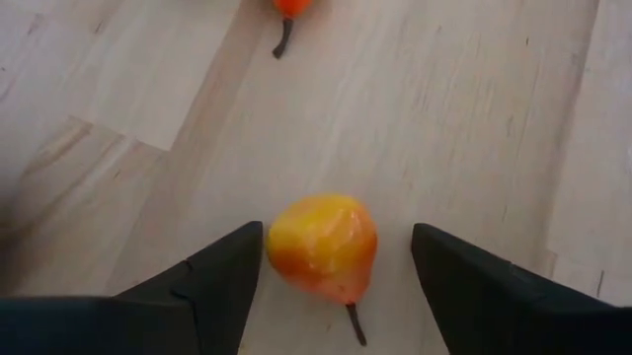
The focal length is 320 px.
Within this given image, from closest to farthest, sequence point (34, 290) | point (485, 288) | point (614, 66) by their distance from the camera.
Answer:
point (485, 288)
point (34, 290)
point (614, 66)

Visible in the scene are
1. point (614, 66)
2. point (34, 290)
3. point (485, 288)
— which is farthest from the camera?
point (614, 66)

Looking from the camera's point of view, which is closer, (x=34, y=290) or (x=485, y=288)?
(x=485, y=288)

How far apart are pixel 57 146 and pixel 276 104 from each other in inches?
3.24

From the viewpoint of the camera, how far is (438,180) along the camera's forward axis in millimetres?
117

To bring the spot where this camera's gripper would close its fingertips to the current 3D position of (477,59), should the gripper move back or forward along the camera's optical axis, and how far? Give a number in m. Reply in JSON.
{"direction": "forward", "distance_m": 0.018}

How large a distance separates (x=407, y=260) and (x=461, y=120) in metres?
0.057

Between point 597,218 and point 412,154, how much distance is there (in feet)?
0.232

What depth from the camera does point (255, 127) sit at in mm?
120

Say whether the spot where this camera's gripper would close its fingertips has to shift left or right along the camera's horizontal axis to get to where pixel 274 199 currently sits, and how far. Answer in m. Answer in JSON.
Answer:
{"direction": "left", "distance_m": 0.025}

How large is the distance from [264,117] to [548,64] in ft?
0.380

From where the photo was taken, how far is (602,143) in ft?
0.396

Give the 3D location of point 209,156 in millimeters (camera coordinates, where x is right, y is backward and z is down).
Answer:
(-38, -117, -9)

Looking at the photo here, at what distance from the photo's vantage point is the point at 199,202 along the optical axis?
114 mm

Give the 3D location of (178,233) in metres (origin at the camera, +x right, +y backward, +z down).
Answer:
(-0.047, -0.111, 0.018)

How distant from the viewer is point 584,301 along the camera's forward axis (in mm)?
60

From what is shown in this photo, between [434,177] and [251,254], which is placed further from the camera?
[434,177]

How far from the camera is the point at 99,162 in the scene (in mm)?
116

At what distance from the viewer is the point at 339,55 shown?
127mm

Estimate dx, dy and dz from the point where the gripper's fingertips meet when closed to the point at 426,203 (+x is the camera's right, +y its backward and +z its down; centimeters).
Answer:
(3.0, -0.6, -1.0)

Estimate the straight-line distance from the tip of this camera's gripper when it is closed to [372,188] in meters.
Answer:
0.020

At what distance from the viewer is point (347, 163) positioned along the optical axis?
0.118 m

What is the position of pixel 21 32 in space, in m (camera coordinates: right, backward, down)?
(-0.117, -0.126, -0.059)

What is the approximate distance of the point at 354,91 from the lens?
0.124 metres

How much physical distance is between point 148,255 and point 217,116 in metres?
0.055

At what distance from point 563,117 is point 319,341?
12.4cm

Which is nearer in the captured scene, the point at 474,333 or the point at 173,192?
the point at 474,333
